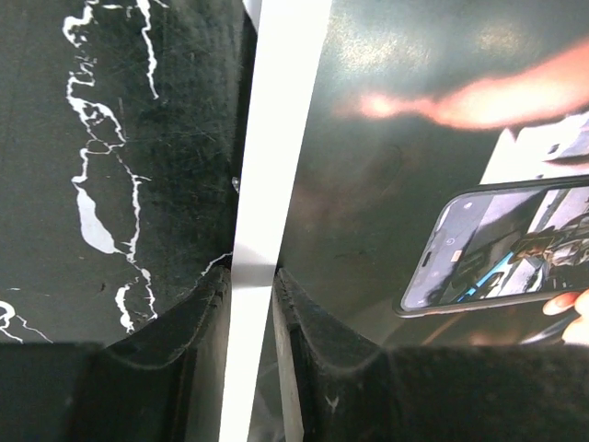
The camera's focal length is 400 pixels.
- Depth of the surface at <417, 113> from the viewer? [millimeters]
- 121 millimeters.
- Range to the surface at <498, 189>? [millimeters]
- 148 millimeters.
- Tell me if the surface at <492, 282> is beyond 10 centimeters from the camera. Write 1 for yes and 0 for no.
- 1
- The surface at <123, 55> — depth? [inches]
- 3.7 inches.
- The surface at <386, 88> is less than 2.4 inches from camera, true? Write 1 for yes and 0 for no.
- 0
